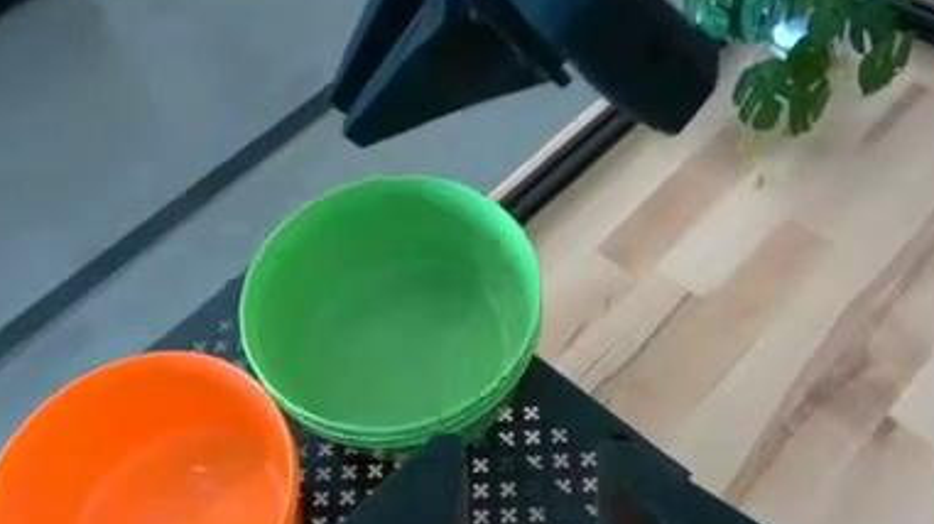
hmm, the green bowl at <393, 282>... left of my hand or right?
left
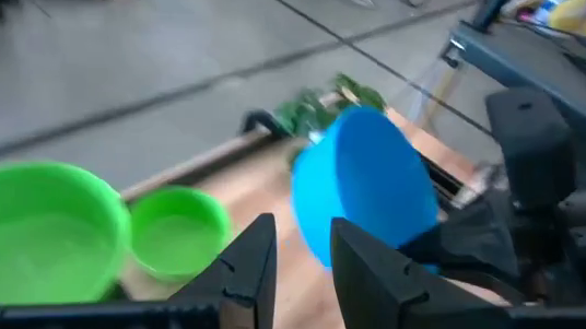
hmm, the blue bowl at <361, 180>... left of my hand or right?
right
